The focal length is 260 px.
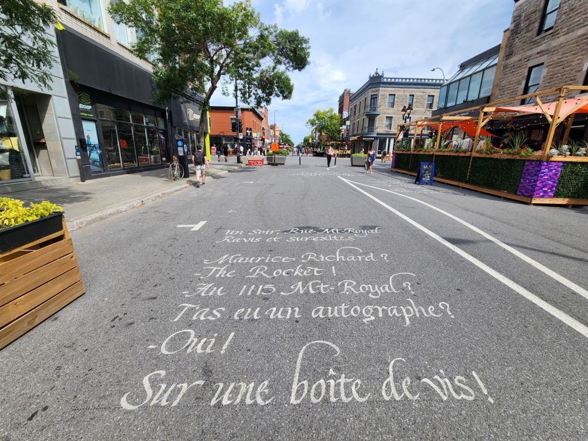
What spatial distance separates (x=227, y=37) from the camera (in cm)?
1225

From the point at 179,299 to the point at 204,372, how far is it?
1182 mm

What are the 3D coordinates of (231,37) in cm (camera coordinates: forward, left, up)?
(1237, 293, 862)

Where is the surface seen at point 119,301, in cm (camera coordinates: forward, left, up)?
(305, 202, -93)

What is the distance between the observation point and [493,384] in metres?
2.00

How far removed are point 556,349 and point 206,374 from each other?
3.04 m

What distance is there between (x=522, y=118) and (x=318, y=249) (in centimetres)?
1780

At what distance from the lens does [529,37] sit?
1508 cm

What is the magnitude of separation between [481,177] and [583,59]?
788cm

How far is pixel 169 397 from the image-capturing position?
1.88 m

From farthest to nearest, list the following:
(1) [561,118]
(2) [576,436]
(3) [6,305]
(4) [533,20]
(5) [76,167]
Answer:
(4) [533,20] → (5) [76,167] → (1) [561,118] → (3) [6,305] → (2) [576,436]

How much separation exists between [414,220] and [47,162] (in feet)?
46.2

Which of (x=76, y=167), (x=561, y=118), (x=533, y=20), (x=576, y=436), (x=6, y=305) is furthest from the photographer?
(x=533, y=20)

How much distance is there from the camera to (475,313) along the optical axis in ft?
9.25

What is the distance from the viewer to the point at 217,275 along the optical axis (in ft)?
11.8

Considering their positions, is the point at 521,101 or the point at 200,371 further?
the point at 521,101

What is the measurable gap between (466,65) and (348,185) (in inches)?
866

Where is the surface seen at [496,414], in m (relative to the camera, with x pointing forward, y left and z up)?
(1.79, -1.38, -1.31)

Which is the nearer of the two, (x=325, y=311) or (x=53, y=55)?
(x=325, y=311)

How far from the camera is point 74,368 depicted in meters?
2.13

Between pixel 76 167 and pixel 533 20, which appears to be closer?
pixel 76 167

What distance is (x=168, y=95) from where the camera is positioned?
1412 centimetres

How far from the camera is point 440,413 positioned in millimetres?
1793
